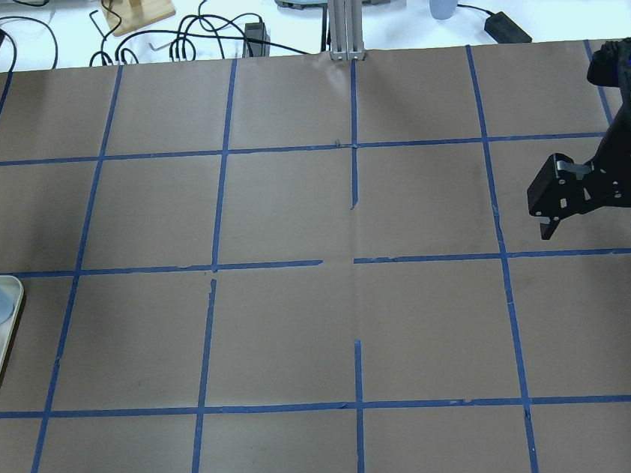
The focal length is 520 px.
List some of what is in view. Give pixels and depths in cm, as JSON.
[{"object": "wooden mug stand", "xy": [133, 13], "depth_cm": 125.9}, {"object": "blue cup on bench", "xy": [441, 10], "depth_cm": 119.0}, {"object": "aluminium frame post", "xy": [346, 16], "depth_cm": 97.4}]
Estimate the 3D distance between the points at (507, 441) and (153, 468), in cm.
51.6
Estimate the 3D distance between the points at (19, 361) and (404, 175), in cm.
71.4
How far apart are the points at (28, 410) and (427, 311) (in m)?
0.64
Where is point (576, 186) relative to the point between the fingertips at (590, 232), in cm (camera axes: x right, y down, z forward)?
-3.7, -3.9, -5.0
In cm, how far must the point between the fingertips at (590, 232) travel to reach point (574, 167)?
11.2
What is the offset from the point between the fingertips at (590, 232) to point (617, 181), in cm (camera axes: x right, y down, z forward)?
-3.4, -3.3, -11.6
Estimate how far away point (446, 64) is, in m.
1.05
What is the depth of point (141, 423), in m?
0.79
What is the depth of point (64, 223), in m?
0.95
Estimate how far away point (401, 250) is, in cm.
88.7
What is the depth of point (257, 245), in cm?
90.6
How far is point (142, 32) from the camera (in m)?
1.24
